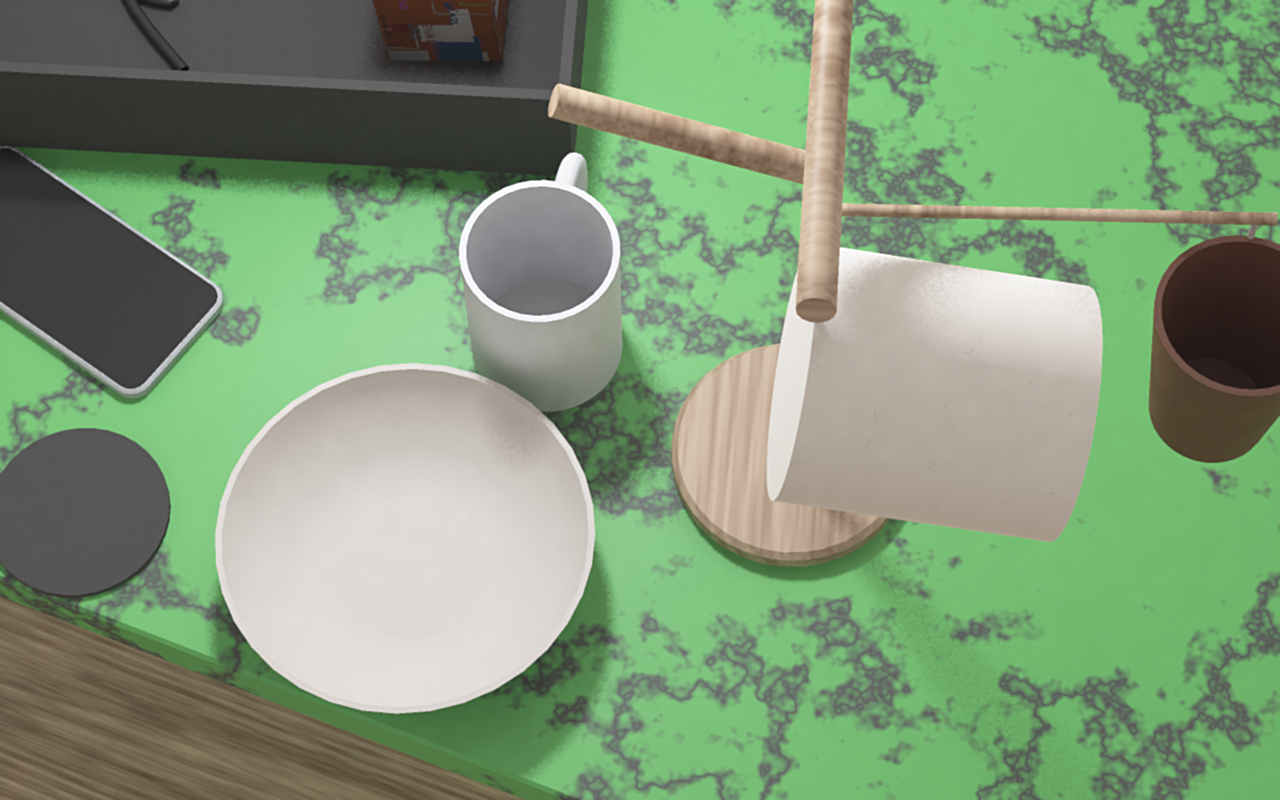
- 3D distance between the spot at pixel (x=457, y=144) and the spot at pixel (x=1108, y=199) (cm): 34
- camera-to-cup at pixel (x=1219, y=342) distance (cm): 128
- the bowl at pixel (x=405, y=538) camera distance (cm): 143
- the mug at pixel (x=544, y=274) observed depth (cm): 149
